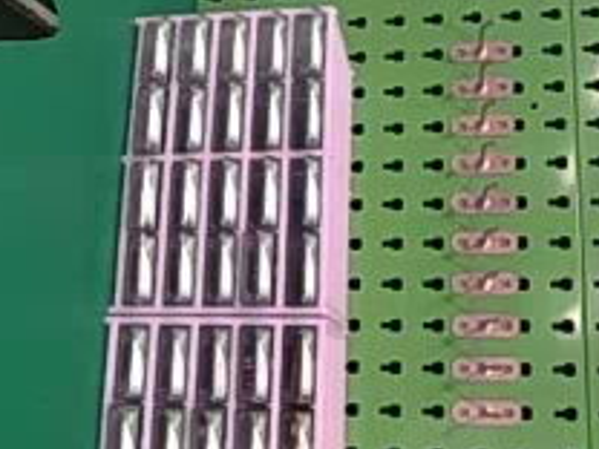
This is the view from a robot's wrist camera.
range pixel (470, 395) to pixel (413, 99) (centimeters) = 37.7
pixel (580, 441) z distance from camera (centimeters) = 64.9
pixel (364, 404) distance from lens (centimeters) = 70.6
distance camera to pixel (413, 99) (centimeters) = 80.0
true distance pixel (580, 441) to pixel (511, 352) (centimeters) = 12.4
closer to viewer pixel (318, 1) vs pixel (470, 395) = pixel (470, 395)
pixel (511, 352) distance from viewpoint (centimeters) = 68.8
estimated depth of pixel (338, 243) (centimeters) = 68.2
